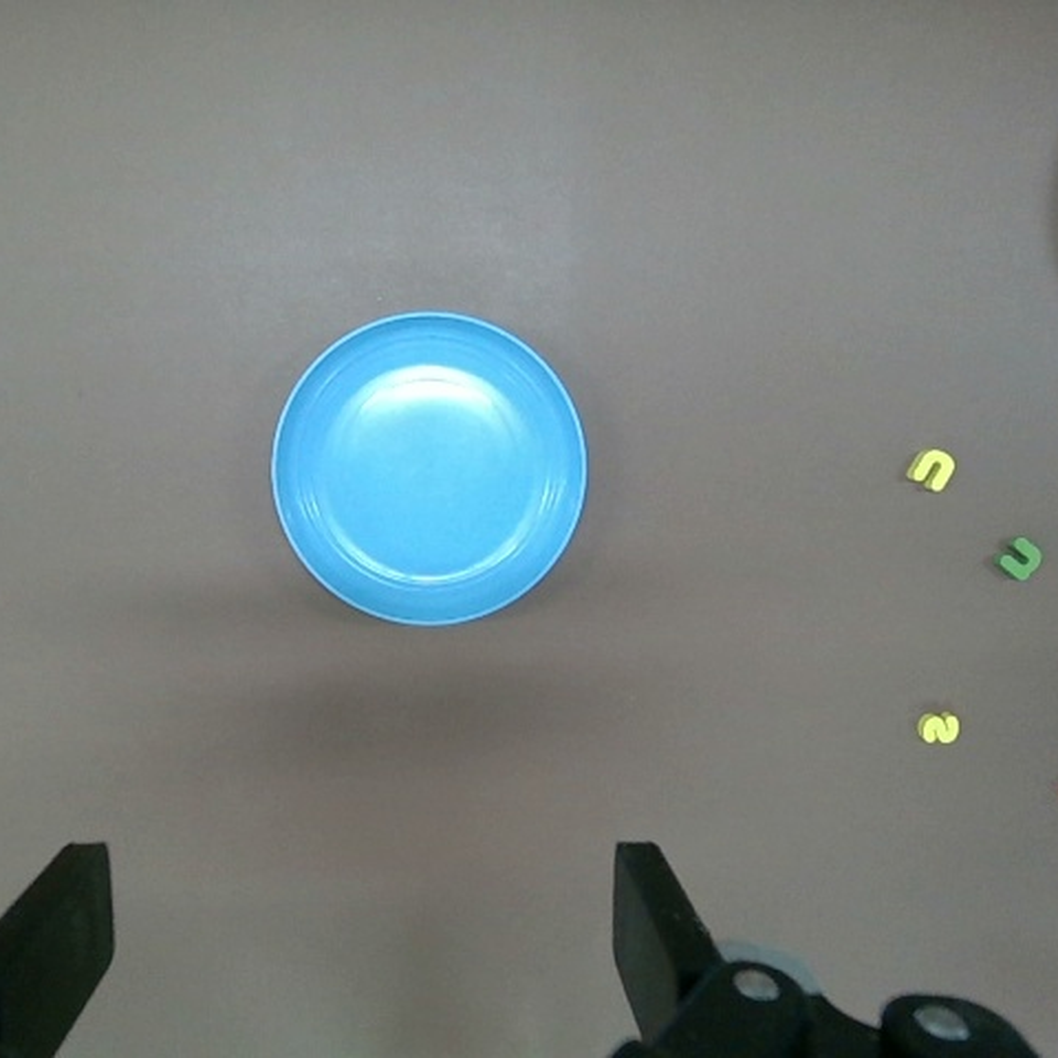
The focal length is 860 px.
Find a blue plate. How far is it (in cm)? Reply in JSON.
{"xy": [428, 468], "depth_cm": 55.5}
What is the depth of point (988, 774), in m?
0.60
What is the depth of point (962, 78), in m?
0.52
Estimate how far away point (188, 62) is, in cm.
51.7
